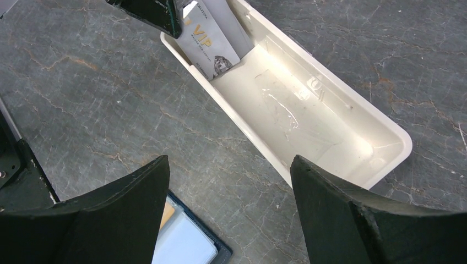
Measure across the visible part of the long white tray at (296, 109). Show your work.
True size ≈ 9.7 cm
Edge pixels: (249, 138), (314, 58)
Apparent size = √((314 − 249)² + (138 − 58)²) = 103 px
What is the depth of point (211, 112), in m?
0.308
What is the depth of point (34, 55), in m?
0.430
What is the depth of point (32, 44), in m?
0.438
